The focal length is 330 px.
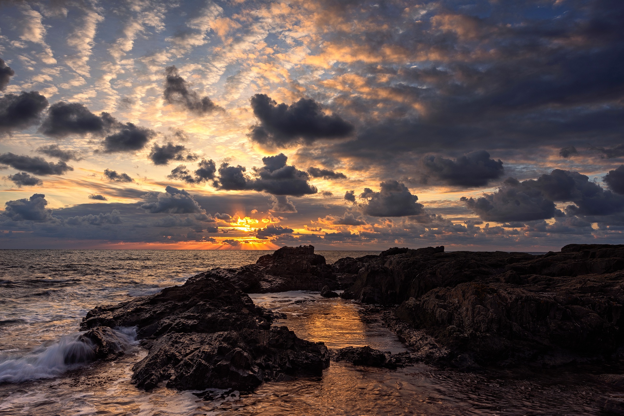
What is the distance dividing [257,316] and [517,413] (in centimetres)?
1567

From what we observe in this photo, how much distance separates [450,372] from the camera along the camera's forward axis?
13492mm

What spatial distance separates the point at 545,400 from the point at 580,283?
12726 millimetres

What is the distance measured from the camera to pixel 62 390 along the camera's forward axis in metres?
11.7

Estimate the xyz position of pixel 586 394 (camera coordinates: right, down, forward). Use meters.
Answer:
(9.42, 6.41, 11.27)

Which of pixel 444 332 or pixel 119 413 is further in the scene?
pixel 444 332

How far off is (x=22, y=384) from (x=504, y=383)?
18.1 m

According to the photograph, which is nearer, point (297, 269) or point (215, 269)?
point (215, 269)

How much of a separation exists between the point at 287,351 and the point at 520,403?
8.35 meters

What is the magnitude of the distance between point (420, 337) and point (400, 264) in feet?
59.8

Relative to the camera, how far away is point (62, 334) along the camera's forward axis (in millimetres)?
19312

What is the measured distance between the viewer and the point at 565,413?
9836mm

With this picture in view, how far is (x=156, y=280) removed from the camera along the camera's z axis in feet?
180

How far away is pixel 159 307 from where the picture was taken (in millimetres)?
20969

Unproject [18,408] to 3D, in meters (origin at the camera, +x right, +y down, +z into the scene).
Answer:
(-9.14, 6.26, 10.23)

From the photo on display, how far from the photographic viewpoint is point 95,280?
49281 millimetres

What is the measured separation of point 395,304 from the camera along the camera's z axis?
33.3m

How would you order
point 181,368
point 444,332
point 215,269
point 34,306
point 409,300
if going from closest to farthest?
point 181,368
point 444,332
point 409,300
point 34,306
point 215,269

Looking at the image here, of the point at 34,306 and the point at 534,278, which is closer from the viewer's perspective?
the point at 534,278

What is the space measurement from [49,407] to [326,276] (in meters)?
41.8

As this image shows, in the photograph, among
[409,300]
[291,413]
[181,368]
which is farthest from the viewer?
[409,300]

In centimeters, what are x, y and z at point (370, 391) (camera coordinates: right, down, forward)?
(201, 634, 1137)

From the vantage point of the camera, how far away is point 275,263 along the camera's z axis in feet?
168
